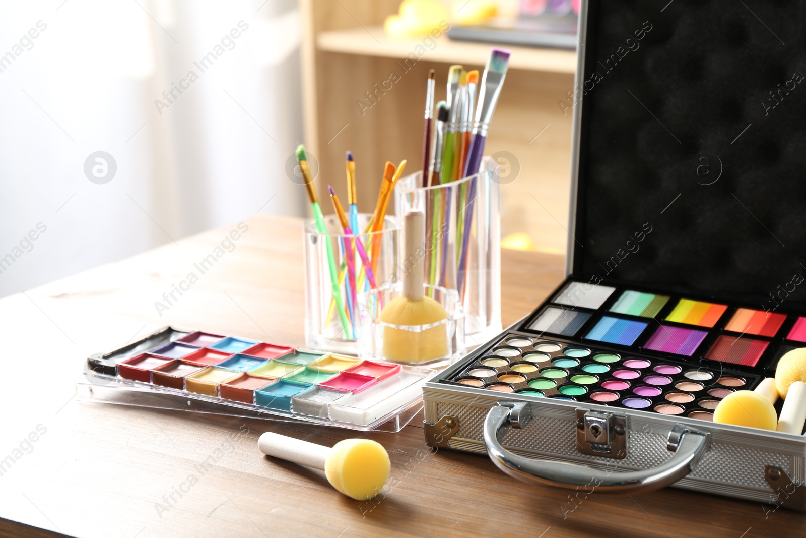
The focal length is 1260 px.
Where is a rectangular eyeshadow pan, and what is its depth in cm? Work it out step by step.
Position in the image: (560, 321)
Opposite edges: (532, 323), (589, 318)
Size in the image = √((589 - 532)² + (323 - 318)²) = 57 px
True size ≈ 3.6 cm
Depth = focal length · true size / size in the image = 1260 · 3.6 / 57 = 79.6 cm
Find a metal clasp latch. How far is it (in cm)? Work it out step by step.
Position in the image: (601, 434)
Opposite edges: (576, 420), (626, 447)
Size in the image = √((626 - 576)² + (447 - 420)²) = 57 px
True size ≈ 3.0 cm
Depth = focal length · true size / size in the image = 1260 · 3.0 / 57 = 66.3 cm
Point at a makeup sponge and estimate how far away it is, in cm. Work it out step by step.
Position in the image: (414, 305)
Opposite edges: (414, 211), (414, 361)
Size in the image = 361 - 211 = 150 px
True size ≈ 9.1 cm
Depth = focal length · true size / size in the image = 1260 · 9.1 / 150 = 76.4 cm
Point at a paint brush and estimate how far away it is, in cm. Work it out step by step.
Position in the image: (478, 142)
Opposite edges: (461, 295), (497, 48)
Size in the image = √((497 - 461)² + (295 - 48)²) = 250 px
True size ≈ 15.8 cm
Depth = focal length · true size / size in the image = 1260 · 15.8 / 250 = 79.6 cm
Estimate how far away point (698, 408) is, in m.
0.687
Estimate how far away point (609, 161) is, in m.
0.853
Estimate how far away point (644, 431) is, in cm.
64.8
